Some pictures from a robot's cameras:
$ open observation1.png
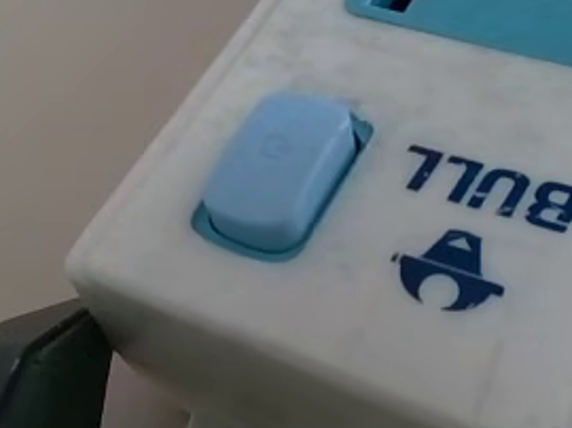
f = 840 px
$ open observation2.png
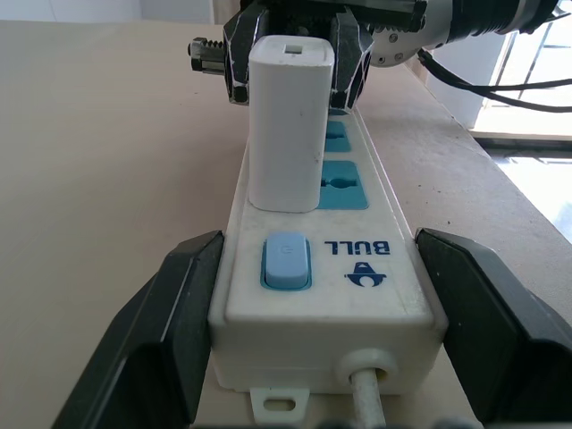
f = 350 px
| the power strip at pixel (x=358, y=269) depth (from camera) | 0.095 m |
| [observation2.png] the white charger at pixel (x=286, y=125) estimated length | 0.054 m |
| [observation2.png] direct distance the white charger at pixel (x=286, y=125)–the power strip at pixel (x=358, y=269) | 0.044 m |
